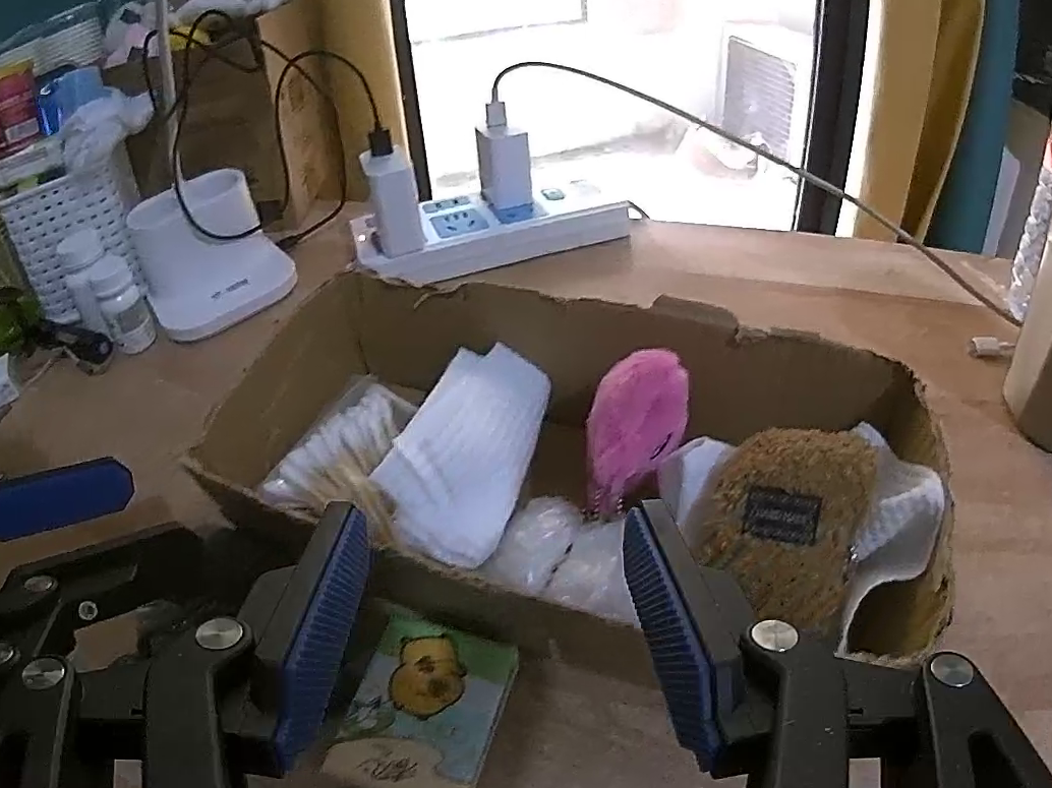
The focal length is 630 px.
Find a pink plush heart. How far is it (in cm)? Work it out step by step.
Location: (642, 403)
Endpoints: (586, 433), (684, 433)
Size in the image = 684 - 586 = 98 px
True size ≈ 3.5 cm
Depth = focal length * true size / size in the image = 630 * 3.5 / 98 = 22.5 cm
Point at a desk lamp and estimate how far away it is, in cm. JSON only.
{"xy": [207, 284], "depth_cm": 40.7}
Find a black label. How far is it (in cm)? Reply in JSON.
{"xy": [771, 512], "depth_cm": 17.9}
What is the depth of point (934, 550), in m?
0.150
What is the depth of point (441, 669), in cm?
18.3
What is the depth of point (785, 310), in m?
0.353
